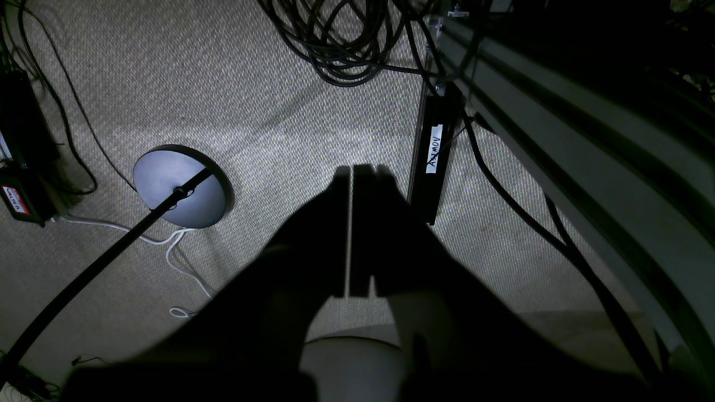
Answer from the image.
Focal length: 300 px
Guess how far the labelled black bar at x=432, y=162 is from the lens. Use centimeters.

It's about 90.7 centimeters away.

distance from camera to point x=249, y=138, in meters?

I'd say 0.981 meters.

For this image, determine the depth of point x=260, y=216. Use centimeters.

117.1 centimeters, roughly.

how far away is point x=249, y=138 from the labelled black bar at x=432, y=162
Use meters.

It's about 0.586 meters.

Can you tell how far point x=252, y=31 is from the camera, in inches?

That's 31.5 inches.

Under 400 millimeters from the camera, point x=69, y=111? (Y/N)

N.

